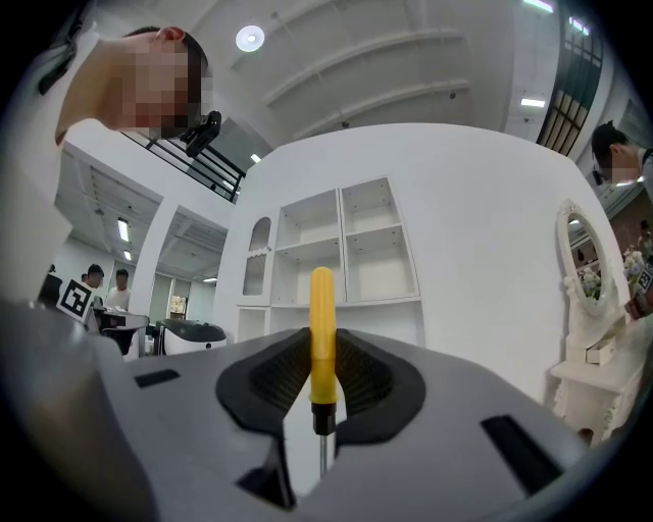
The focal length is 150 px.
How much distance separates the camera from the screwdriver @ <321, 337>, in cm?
Estimated at 10.5 centimeters.

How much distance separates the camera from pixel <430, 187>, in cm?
81.9 centimeters or so.

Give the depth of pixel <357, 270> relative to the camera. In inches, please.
32.4 inches or so.

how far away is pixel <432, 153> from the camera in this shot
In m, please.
Close to 0.879 meters.

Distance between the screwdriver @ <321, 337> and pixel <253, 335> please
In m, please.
roughly 1.019 meters

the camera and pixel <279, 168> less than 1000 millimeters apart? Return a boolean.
False

